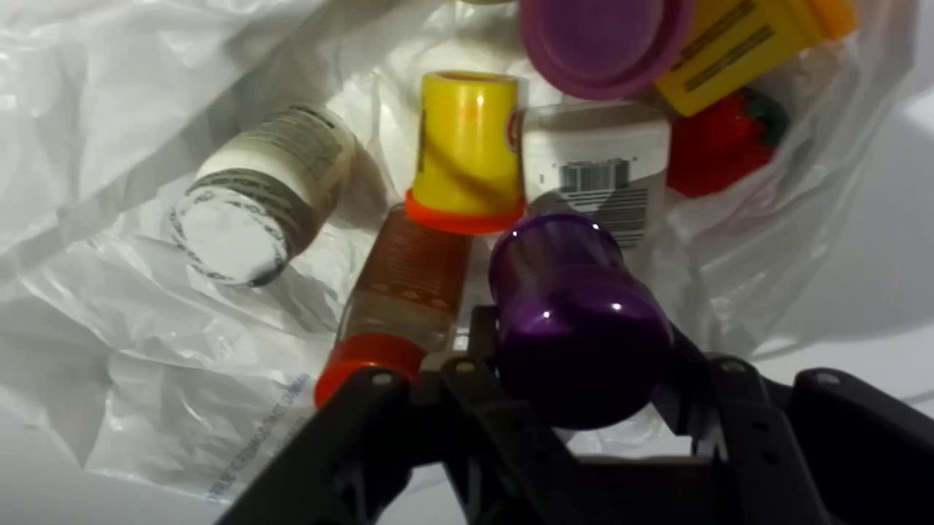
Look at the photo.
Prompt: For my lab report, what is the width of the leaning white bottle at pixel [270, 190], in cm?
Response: Width-wise, the leaning white bottle at pixel [270, 190] comes in at 4.5 centimetres.

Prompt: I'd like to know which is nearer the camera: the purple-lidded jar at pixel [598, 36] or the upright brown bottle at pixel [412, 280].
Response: Of the two, the purple-lidded jar at pixel [598, 36] and the upright brown bottle at pixel [412, 280], the one nearest the camera is the purple-lidded jar.

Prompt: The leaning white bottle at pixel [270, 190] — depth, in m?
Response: The distance between the lens and the leaning white bottle at pixel [270, 190] is 0.180 metres.

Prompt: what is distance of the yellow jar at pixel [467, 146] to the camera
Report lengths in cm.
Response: The distance between the lens and the yellow jar at pixel [467, 146] is 20.3 centimetres.

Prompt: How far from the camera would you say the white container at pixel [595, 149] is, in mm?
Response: The white container at pixel [595, 149] has a depth from the camera of 203 millimetres.

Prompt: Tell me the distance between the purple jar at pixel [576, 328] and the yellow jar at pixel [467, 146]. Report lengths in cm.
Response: The actual distance between the purple jar at pixel [576, 328] and the yellow jar at pixel [467, 146] is close to 10.1 centimetres.

